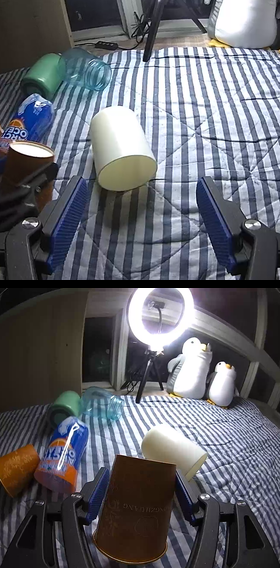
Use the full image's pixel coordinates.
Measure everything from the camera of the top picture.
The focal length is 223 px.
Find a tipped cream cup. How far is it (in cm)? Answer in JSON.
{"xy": [121, 148], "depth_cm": 25.8}
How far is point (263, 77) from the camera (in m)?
0.401
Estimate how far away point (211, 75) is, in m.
0.430
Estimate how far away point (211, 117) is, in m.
0.358
